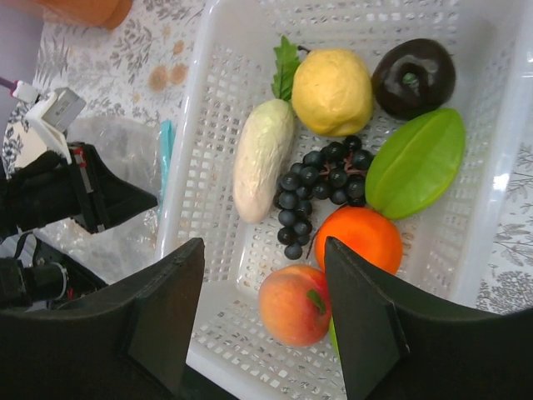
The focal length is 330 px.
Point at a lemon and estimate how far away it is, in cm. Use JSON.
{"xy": [331, 87], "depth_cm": 26.8}
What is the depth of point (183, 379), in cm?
44.5
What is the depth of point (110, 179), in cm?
38.3
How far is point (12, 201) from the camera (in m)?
0.32
